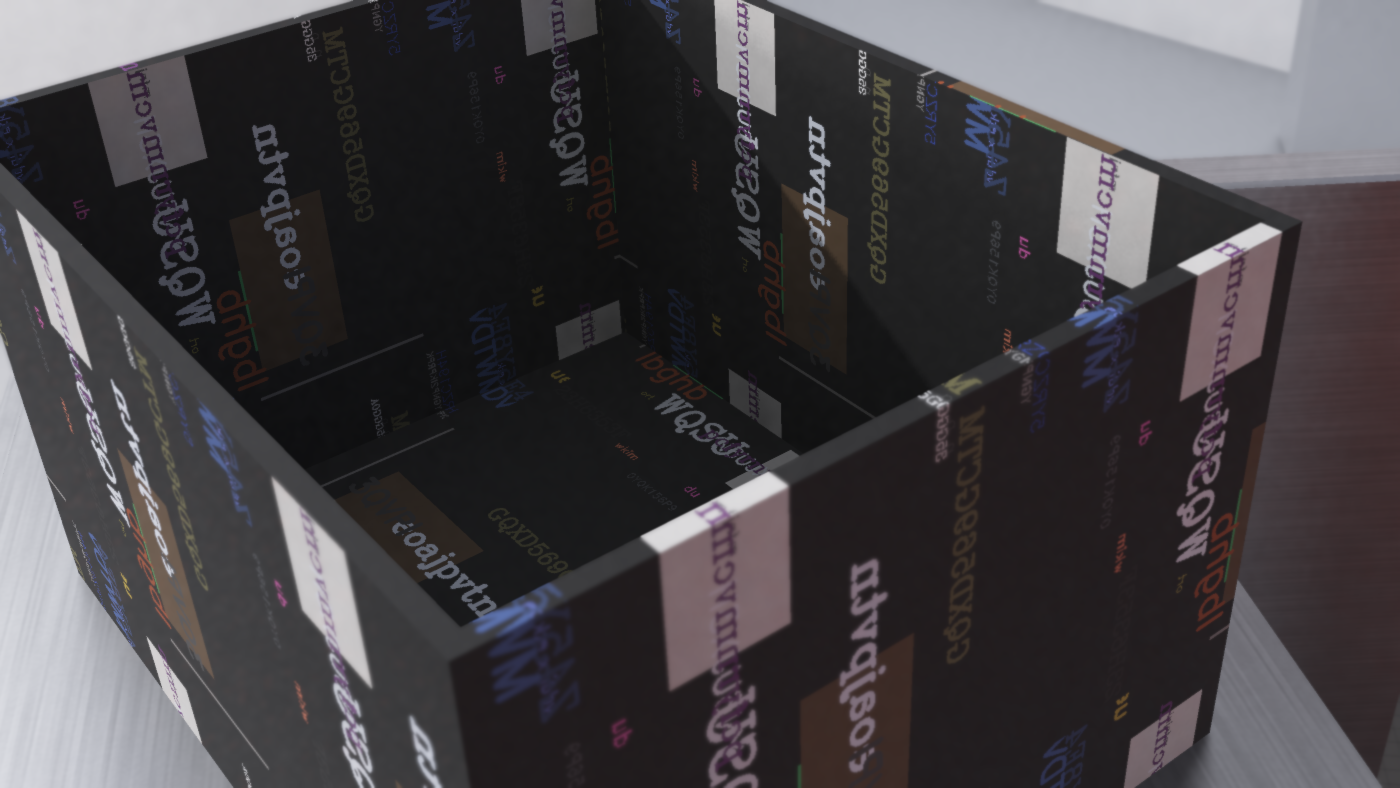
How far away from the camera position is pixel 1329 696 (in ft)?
1.384

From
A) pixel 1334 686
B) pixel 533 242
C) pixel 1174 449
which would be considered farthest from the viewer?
pixel 1334 686

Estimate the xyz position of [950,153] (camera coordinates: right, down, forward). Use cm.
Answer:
(3.2, -3.0, 20.9)

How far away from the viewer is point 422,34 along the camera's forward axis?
9.64 inches

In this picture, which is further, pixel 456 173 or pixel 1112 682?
pixel 456 173

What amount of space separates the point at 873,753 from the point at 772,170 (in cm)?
10.2

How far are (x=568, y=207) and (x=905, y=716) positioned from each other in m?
0.134

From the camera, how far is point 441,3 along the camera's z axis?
24.5 centimetres

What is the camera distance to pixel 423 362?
0.890 feet

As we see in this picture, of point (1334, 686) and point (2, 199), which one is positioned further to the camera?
point (1334, 686)

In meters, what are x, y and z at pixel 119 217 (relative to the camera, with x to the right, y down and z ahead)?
(-0.080, -0.024, 0.228)

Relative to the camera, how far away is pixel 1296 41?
9.981 ft

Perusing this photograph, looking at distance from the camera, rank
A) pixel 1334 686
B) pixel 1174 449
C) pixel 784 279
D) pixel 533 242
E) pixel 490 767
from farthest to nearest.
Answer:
1. pixel 1334 686
2. pixel 533 242
3. pixel 784 279
4. pixel 1174 449
5. pixel 490 767

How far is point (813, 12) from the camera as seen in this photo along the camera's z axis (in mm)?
3790

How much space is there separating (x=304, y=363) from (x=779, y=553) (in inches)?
5.31

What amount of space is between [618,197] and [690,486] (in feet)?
0.178

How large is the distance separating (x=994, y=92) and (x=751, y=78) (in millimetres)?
3252

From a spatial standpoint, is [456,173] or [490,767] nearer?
[490,767]

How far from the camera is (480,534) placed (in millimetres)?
250

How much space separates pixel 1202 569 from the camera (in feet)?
0.633

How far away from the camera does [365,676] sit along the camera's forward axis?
0.468 feet

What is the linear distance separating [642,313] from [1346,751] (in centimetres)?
13.5

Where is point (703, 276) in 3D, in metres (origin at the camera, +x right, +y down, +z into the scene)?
(0.001, -0.019, 0.268)
